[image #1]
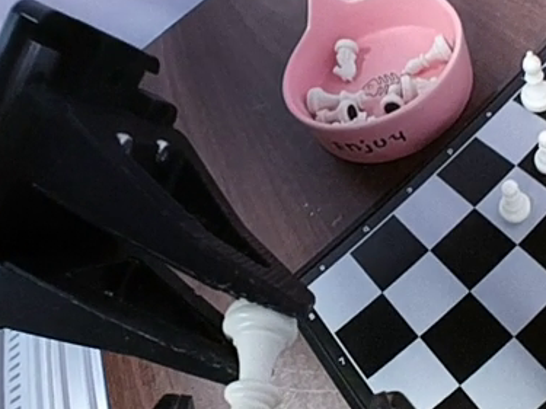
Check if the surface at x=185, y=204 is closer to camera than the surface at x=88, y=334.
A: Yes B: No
B: No
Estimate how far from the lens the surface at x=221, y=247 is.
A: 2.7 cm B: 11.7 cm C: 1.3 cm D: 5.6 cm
B: 11.7 cm
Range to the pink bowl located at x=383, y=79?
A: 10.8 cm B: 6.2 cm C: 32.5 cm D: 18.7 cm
C: 32.5 cm
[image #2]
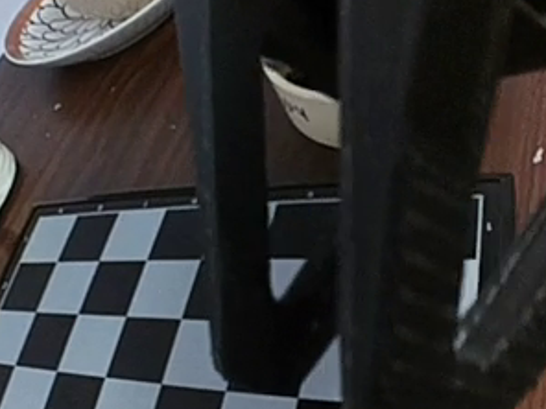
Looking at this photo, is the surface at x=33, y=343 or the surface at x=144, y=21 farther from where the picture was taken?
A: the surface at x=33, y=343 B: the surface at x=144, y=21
B: the surface at x=144, y=21
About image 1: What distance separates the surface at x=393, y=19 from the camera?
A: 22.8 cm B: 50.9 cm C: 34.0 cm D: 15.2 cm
C: 34.0 cm
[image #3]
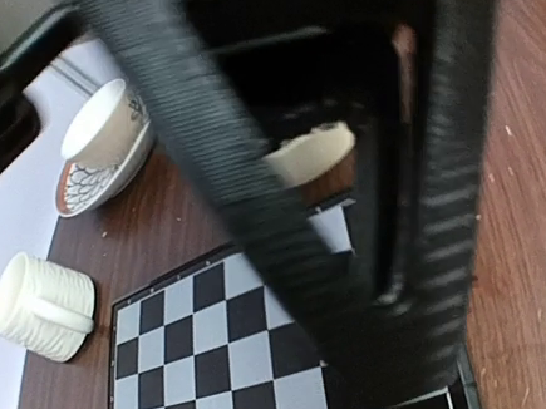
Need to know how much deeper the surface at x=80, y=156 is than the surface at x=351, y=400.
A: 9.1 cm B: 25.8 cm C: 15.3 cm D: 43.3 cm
B: 25.8 cm
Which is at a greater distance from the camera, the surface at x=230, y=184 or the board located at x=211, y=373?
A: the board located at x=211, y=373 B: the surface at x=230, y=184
A: the board located at x=211, y=373
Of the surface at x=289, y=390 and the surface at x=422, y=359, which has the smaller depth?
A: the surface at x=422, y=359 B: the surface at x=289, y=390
A: the surface at x=422, y=359
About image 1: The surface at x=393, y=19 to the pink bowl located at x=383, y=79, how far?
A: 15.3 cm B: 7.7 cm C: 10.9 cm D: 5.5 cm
D: 5.5 cm
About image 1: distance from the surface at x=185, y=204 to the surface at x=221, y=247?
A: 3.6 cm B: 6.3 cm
A: 3.6 cm
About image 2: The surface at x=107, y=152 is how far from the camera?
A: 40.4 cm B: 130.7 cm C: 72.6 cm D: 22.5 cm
A: 40.4 cm
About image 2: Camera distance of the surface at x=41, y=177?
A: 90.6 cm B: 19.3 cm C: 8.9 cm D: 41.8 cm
D: 41.8 cm
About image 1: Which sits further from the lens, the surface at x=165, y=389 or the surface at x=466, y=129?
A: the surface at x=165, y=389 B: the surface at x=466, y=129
A: the surface at x=165, y=389
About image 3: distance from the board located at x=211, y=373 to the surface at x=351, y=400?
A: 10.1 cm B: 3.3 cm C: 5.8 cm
A: 10.1 cm
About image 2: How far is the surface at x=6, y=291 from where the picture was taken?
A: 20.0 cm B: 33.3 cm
B: 33.3 cm
